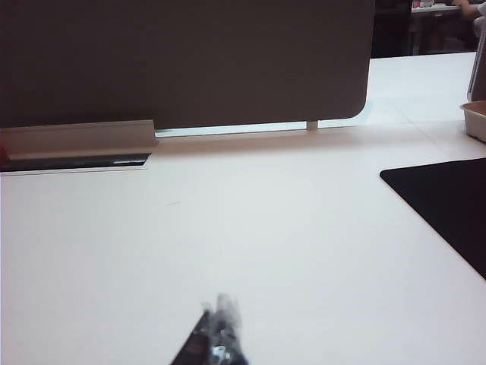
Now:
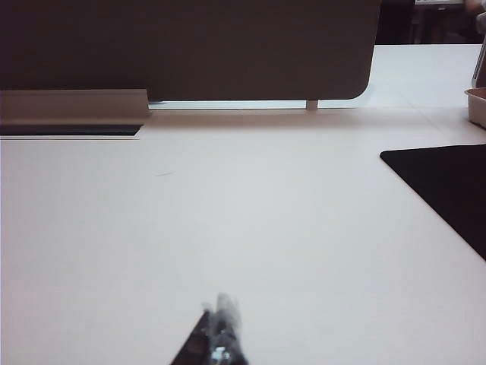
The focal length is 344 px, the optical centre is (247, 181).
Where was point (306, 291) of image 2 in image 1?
[312, 317]
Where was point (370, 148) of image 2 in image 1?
[370, 167]
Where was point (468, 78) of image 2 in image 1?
[464, 92]
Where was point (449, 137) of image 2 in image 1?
[447, 152]
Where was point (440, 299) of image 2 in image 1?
[441, 319]
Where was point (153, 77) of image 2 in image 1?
[158, 107]
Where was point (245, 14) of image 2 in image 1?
[243, 45]
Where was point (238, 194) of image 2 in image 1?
[243, 220]
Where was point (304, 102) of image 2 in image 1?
[305, 123]
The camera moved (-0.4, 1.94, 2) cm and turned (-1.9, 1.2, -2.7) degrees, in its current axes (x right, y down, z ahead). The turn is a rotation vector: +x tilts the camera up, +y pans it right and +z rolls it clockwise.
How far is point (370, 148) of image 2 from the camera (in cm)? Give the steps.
Match in image 1: (370, 167)
Lens distortion: small
Without the rotation = (370, 167) rotated by (1.9, -1.2, 2.7) degrees = (363, 161)
Disparity in y = 161 - 148 = 13 px
Pixels from centre = 161 - 181 = -20 px
Depth = (focal length * move down - pixels from centre * move ahead) / disparity = (344 * 1.94 - (-20) * 2) / 13 = (667.36 - (-40)) / 13 = 707.36 / 13 = 54.4 cm
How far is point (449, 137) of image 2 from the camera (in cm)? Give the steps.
Match in image 1: (447, 152)
Lens distortion: small
Without the rotation = (447, 152) rotated by (1.9, -1.2, 2.7) degrees = (439, 150)
Disparity in y = 150 - 137 = 13 px
Pixels from centre = 150 - 181 = -31 px
Depth = (focal length * move down - pixels from centre * move ahead) / disparity = (344 * 1.94 - (-31) * 2) / 13 = (667.36 - (-62)) / 13 = 729.36 / 13 = 56.1 cm
